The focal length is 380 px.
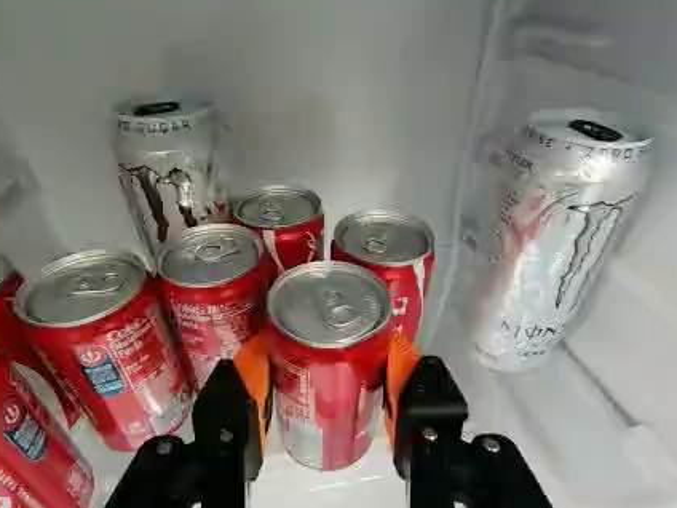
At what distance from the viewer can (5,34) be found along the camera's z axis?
25.5 centimetres

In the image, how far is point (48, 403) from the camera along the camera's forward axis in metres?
0.187

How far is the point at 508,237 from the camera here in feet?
0.702

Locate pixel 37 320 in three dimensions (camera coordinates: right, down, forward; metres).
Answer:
(-0.127, 0.028, 0.153)

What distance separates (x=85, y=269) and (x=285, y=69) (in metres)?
0.210

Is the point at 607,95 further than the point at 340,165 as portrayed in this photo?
No

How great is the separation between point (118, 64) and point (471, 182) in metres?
0.304

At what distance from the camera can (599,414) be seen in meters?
0.236

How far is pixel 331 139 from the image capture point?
1.105 ft

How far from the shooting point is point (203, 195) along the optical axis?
0.225 meters

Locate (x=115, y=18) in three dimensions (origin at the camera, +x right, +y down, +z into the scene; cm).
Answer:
(-15.4, -16.2, 26.6)

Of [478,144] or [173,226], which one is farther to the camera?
[478,144]

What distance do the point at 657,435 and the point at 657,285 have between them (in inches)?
3.42

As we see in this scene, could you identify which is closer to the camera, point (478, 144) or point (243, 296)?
point (243, 296)

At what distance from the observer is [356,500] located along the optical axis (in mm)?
189

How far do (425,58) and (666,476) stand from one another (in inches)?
12.56

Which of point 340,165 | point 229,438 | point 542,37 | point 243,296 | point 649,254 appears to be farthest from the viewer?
point 340,165

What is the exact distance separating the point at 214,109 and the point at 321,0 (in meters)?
0.133

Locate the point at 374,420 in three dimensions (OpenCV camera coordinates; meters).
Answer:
(0.017, 0.079, 0.176)

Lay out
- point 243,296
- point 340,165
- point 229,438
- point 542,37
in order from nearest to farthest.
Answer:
point 229,438 → point 243,296 → point 542,37 → point 340,165

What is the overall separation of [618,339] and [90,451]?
317mm

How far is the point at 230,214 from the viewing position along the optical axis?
0.241 metres

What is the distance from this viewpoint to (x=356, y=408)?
0.523ft
